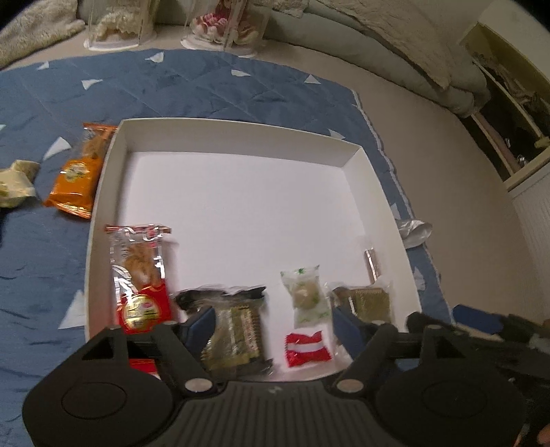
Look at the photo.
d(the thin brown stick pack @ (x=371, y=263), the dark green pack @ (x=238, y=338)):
20.7 centimeters
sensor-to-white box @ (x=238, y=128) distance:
28.2 centimeters
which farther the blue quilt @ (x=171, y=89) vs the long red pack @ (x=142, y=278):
the blue quilt
